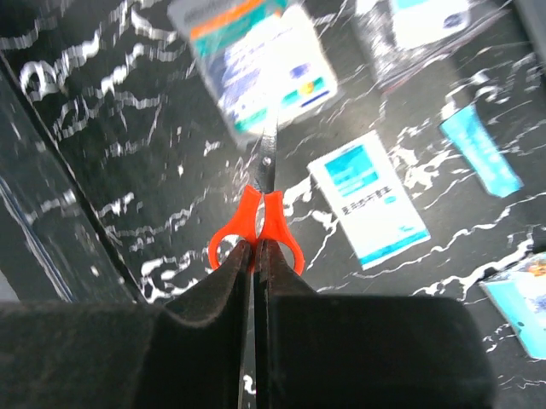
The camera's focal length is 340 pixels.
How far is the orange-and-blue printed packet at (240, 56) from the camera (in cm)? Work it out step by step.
Physical size ≈ 9.7 cm
Edges: (202, 77), (310, 20)
Size in pixels = √((310 - 202)² + (77 - 20)²) = 122 px
Distance = focal length · physical size / size in pixels = 340 · 9.7 / 122 = 27.0 cm
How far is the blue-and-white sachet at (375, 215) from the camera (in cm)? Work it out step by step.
Physical size ≈ 10.1 cm
Edges: (340, 147), (396, 254)
Size in pixels = √((396 - 340)² + (254 - 147)²) = 121 px
Distance = focal length · physical size / size in pixels = 340 · 10.1 / 121 = 28.4 cm
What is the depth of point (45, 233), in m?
0.33
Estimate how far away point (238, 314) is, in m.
0.09
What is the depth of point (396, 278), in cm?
28.5
